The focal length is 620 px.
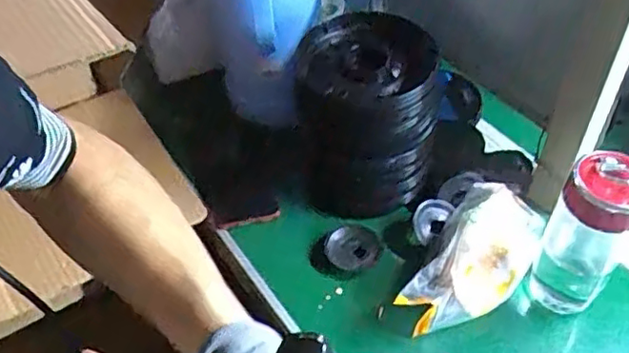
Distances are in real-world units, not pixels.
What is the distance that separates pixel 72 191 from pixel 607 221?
1.371ft

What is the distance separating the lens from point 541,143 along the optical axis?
72.6 cm

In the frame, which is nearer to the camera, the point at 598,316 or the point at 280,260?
the point at 598,316

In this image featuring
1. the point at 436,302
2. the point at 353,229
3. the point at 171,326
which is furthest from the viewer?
the point at 353,229

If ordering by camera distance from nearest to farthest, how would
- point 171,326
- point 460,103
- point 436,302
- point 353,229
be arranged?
point 171,326
point 436,302
point 353,229
point 460,103

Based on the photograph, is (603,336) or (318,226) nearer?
(603,336)

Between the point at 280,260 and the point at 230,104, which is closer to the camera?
the point at 280,260

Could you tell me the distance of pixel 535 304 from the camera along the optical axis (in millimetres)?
634

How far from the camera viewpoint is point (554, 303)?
2.035 feet

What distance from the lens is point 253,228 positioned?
71.1cm

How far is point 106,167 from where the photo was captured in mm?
394

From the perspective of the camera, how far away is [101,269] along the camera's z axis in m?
0.401

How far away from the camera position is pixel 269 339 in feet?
1.150

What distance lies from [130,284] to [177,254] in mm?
41

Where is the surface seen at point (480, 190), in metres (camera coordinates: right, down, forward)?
(0.183, 0.016, 0.678)

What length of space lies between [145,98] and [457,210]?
473 millimetres

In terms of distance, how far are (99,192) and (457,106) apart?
1.761 feet

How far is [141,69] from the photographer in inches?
34.05

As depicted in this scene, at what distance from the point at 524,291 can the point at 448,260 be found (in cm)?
11.5

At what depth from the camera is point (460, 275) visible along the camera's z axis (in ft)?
1.933

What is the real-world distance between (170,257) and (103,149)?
0.300 ft

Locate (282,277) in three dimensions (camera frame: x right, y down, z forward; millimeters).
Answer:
(-36, 113, 692)

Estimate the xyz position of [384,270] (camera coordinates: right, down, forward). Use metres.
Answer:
(0.073, 0.098, 0.638)
